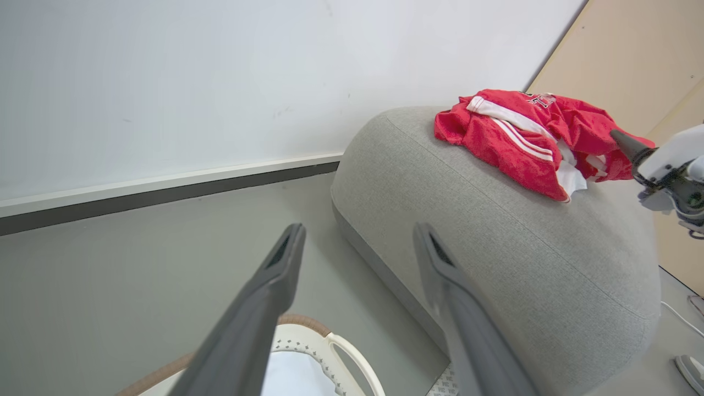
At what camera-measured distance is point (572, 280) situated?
1.083 feet

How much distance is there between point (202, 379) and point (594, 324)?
437mm

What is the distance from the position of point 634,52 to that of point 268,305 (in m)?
1.70

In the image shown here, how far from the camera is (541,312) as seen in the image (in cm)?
34.3

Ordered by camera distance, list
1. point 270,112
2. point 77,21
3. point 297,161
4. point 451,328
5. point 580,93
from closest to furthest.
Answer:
point 451,328 < point 77,21 < point 270,112 < point 297,161 < point 580,93

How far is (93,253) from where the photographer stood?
1.492ft

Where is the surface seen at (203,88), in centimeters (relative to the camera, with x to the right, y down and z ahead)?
(-27.4, -22.1, 48.6)

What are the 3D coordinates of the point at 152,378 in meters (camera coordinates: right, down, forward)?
(-0.193, 0.164, 0.248)

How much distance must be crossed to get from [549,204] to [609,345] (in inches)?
7.52

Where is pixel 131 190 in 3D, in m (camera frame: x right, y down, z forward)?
(-0.430, -0.037, 0.509)

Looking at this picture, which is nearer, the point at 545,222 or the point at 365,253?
the point at 545,222

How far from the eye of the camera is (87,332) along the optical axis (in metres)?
0.37

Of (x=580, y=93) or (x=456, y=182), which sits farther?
(x=580, y=93)

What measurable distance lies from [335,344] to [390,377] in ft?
0.69

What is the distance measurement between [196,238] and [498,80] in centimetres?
133.9

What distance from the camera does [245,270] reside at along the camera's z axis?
1.747ft

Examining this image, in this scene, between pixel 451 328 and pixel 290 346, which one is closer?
pixel 451 328

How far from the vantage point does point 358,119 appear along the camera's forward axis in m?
0.81

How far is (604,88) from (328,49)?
51.90 inches

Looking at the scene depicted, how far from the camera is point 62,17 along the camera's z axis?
0.32m

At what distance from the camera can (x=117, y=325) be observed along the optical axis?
39.3 centimetres

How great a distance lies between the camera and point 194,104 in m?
0.49

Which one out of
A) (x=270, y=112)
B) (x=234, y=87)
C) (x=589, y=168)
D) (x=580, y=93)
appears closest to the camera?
(x=589, y=168)
